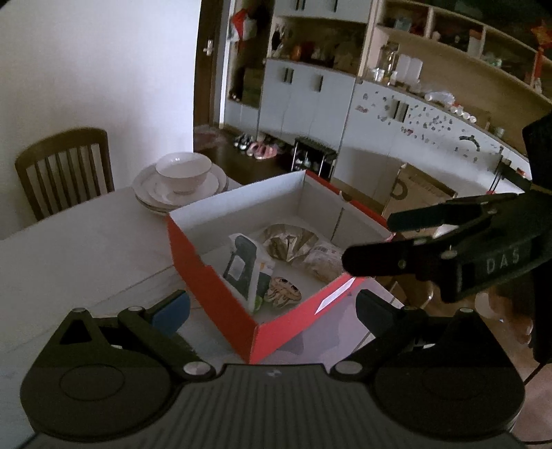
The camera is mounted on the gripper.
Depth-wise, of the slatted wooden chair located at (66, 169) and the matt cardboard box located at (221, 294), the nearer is the matt cardboard box.
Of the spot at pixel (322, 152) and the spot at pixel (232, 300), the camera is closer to the spot at pixel (232, 300).
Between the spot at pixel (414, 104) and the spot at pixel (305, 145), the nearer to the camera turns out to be the spot at pixel (414, 104).
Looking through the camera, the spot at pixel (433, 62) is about 1.4 m away.
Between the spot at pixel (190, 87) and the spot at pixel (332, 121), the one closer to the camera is the spot at pixel (190, 87).
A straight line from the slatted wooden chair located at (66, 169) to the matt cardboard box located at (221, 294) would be 1.1 m long.
